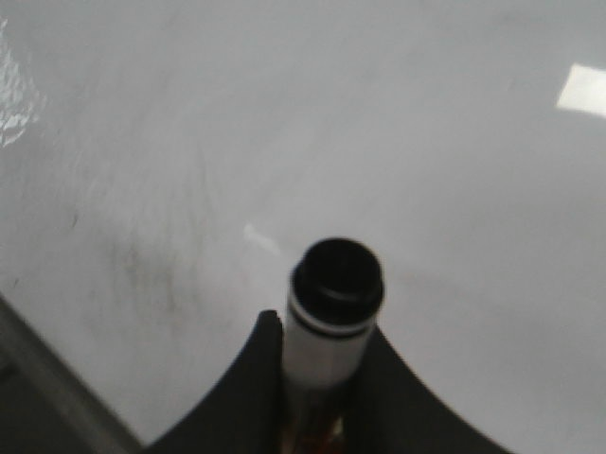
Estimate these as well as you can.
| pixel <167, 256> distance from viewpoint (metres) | 0.217 |
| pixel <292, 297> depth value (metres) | 0.076 |
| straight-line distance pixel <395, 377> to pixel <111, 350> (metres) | 0.173 |
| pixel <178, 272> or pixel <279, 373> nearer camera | pixel <279, 373> |
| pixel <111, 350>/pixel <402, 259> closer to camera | pixel <402, 259> |
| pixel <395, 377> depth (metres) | 0.081 |
